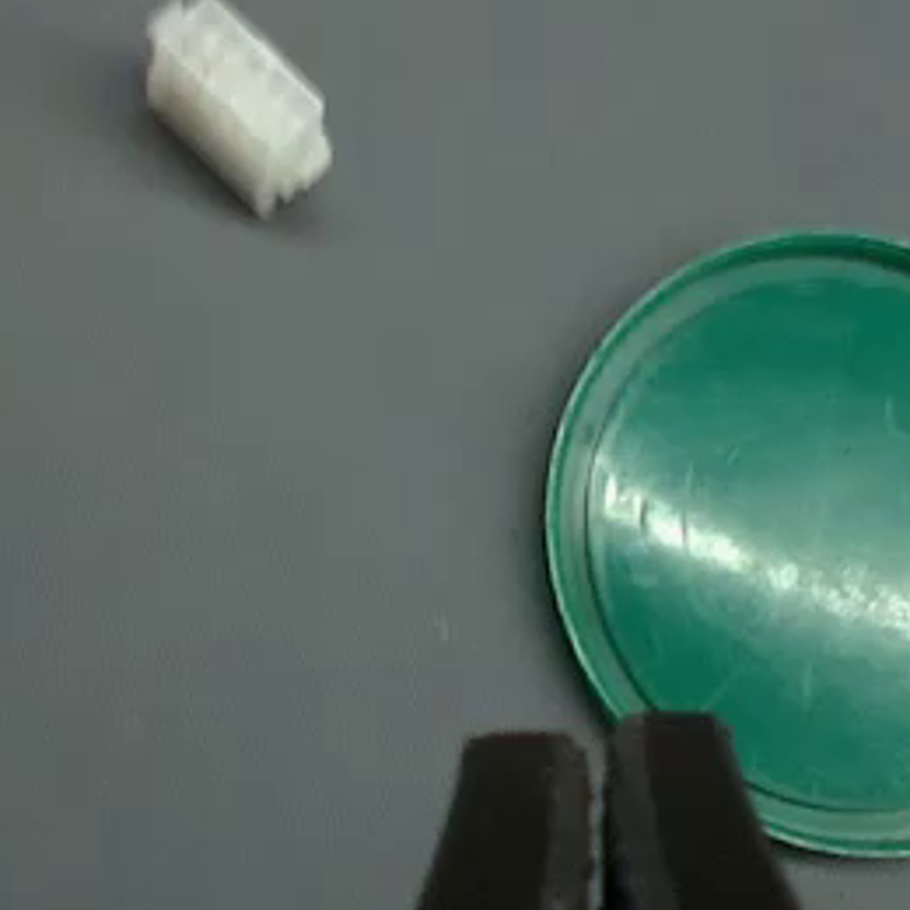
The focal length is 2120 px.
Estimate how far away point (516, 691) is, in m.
0.29
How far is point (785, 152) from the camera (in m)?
0.32
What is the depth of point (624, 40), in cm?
31.7
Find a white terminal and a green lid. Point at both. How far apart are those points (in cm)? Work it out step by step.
White terminal: pixel (232, 99), depth ~ 28.2 cm
Green lid: pixel (852, 533), depth ~ 29.6 cm
Gap across the image ~ 10.3 cm
Depth gap = 29.6 - 28.2 = 1.4 cm
Straight-line distance = sqrt(gap across the image**2 + depth gap**2) = sqrt(10.3**2 + 1.4**2) = 10.4 cm
